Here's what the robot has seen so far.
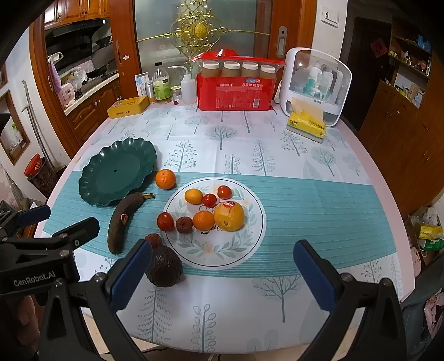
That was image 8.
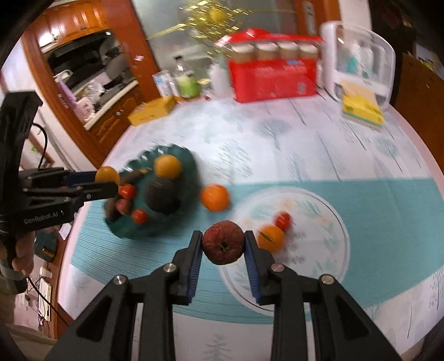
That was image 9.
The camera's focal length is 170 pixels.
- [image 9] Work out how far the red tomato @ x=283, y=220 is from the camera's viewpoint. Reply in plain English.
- The red tomato @ x=283, y=220 sits about 22.4 centimetres away.
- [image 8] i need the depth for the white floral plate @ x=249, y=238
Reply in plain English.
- I'd say 29.8 centimetres.
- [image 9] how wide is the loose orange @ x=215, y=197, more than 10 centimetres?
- Nope
